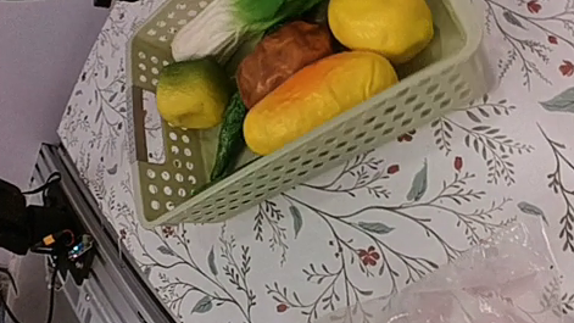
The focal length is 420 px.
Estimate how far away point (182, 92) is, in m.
0.338
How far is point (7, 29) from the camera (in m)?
0.490
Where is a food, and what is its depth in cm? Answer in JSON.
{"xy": [339, 82], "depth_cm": 25.4}
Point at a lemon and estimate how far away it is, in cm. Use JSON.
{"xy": [377, 15], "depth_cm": 25.3}
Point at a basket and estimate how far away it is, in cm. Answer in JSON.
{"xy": [442, 79], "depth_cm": 22.6}
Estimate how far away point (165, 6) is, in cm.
35.2
